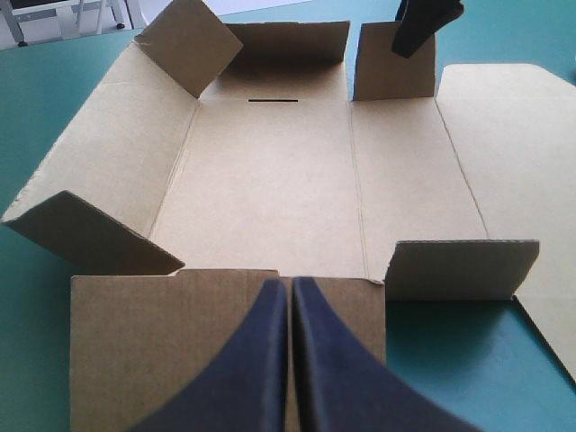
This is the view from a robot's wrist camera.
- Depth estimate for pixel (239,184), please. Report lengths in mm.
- Pixel (239,184) sits about 377 mm away.
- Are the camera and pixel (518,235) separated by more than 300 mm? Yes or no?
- yes
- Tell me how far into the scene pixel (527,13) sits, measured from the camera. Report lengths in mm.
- It's about 704 mm away.
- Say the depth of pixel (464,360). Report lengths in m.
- Somewhere near 0.290 m.
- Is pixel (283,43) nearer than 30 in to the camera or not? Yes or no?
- yes
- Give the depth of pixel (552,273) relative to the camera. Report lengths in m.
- Its depth is about 0.339 m.
